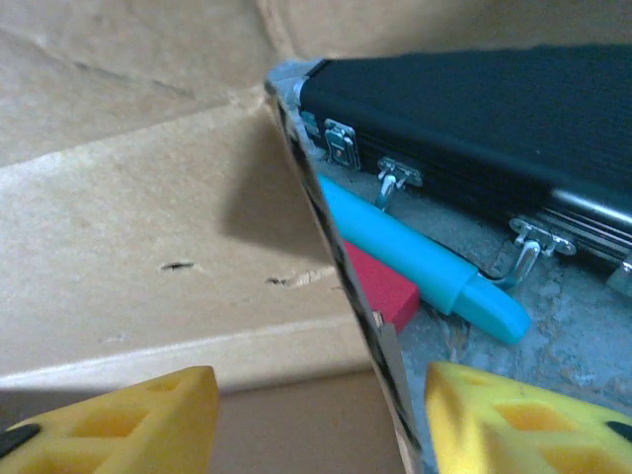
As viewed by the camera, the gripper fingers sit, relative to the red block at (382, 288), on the left.
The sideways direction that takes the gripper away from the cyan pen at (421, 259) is left.
